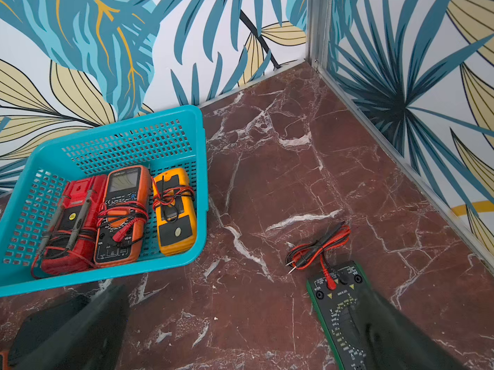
**Find: distance between gripper tips and the orange multimeter @ <123, 214>.**
37.9cm

**Compute the distance from the fingertips to the small yellow multimeter @ <172, 191>.**
35.1cm

